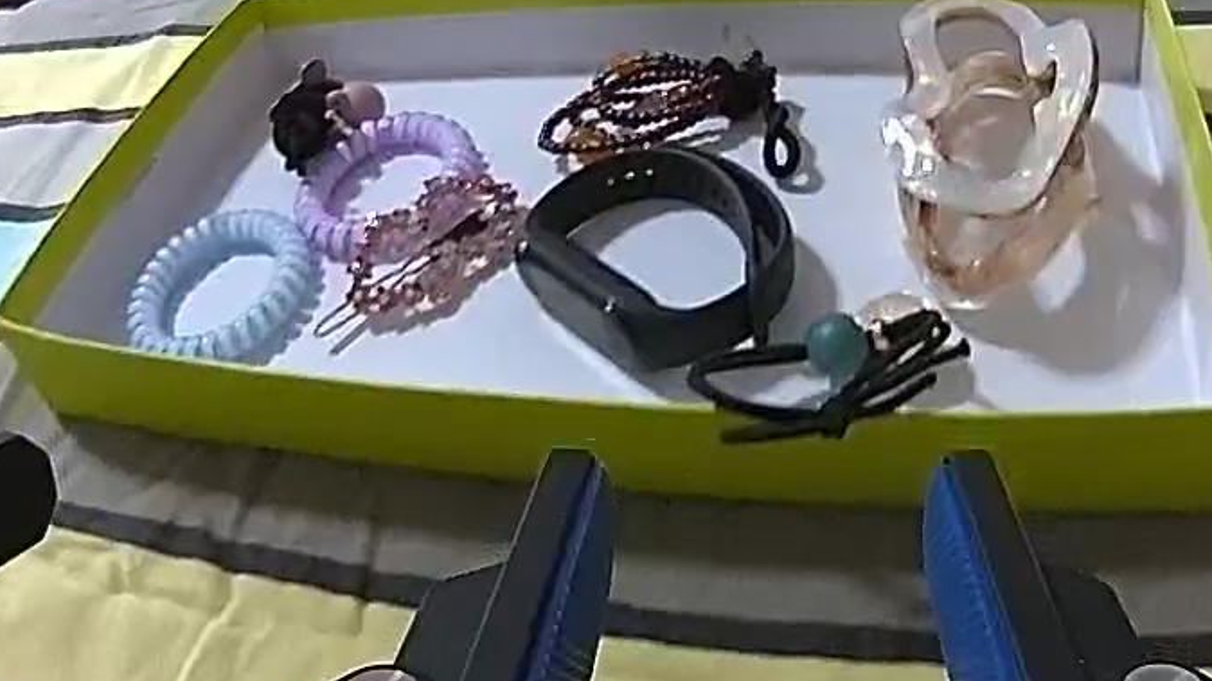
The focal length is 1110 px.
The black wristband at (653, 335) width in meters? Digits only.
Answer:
0.057
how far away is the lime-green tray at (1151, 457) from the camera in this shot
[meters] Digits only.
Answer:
0.183
